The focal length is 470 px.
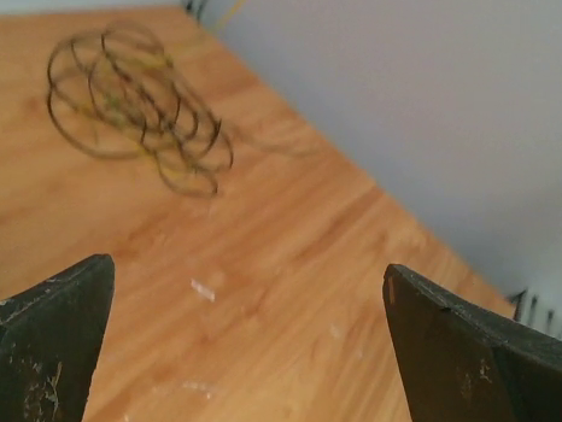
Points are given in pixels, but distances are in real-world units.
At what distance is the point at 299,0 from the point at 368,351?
544mm

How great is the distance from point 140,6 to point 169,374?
0.580 meters

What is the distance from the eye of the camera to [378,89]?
733 mm

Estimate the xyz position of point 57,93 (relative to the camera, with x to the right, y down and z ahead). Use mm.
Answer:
(-242, -128, 493)

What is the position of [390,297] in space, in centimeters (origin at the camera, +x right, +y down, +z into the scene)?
(3.3, 2.6, 14.4)

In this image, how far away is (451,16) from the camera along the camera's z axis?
649 millimetres

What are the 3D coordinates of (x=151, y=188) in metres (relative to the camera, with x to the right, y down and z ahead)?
(-0.133, -0.023, 0.474)

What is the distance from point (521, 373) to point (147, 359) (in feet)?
1.066

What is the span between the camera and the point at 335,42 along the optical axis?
739 mm

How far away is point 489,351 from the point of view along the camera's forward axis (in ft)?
0.280

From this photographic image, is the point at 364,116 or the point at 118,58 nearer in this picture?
the point at 118,58

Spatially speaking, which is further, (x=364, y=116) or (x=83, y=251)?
(x=364, y=116)

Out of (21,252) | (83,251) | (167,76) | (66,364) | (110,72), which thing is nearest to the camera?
(66,364)

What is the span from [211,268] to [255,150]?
0.216 m

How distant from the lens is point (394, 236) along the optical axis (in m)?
0.646

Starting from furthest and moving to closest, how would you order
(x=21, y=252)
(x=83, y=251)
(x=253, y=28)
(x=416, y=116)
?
(x=253, y=28), (x=416, y=116), (x=83, y=251), (x=21, y=252)

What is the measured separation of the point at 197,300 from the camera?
41.4 cm

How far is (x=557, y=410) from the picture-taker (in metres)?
0.067

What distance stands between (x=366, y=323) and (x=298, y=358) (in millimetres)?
107

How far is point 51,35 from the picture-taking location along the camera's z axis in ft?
1.813

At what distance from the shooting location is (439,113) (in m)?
0.701

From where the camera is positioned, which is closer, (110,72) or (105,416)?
(105,416)

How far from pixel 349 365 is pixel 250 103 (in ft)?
1.308
